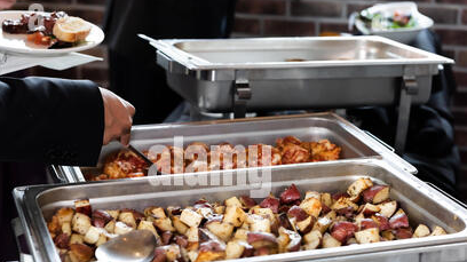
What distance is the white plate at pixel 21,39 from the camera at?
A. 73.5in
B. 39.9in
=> A. 73.5in
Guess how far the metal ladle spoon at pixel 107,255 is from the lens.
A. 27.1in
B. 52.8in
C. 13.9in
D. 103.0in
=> B. 52.8in
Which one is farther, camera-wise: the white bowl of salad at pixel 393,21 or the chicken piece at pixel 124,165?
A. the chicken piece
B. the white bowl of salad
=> B. the white bowl of salad
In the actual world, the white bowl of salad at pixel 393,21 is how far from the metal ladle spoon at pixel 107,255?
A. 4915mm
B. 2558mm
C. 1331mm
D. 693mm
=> C. 1331mm
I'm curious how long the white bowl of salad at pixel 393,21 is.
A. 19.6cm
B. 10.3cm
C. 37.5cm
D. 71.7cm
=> A. 19.6cm
